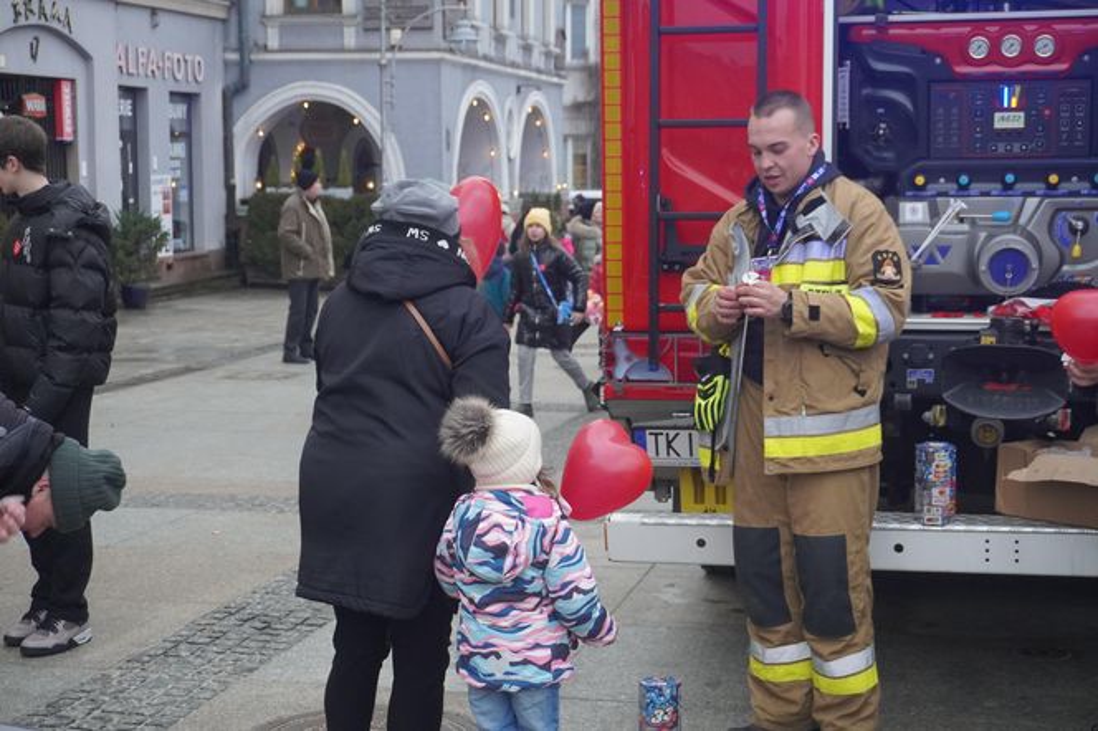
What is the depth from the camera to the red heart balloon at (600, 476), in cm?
480.5
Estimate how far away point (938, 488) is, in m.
5.418
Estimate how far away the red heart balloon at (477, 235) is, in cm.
577.0
